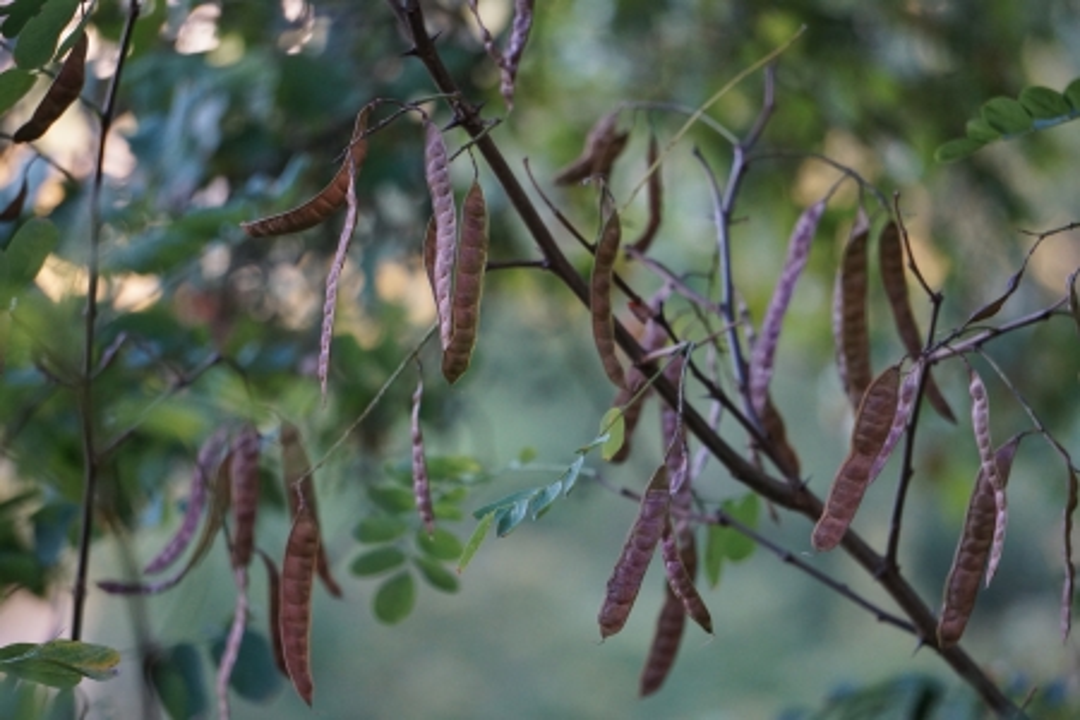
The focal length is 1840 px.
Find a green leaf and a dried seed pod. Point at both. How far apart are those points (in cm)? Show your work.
Green leaf: pixel (250, 666), depth ~ 83.4 cm
Dried seed pod: pixel (334, 286), depth ~ 61.5 cm
Gap across the image ~ 17.5 cm
Depth gap = 83.4 - 61.5 = 21.9 cm
Distance = sqrt(gap across the image**2 + depth gap**2) = sqrt(17.5**2 + 21.9**2) = 28.0 cm
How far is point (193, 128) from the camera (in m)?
1.048
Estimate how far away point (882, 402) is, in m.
0.627
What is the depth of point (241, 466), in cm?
72.5
